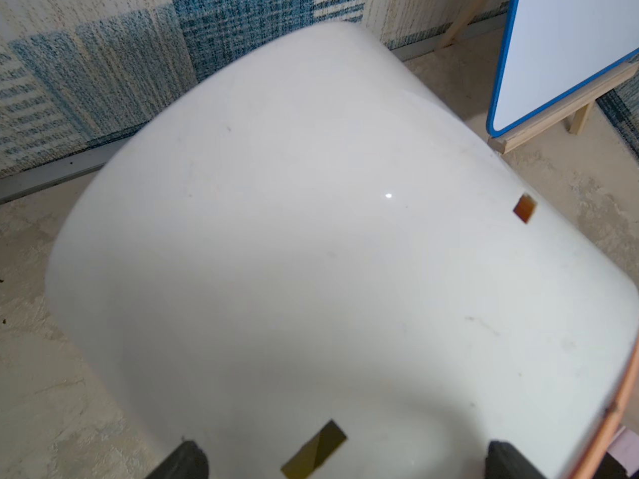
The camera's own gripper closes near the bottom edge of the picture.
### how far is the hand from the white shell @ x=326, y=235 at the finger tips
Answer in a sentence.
I'd put it at 2.5 inches.

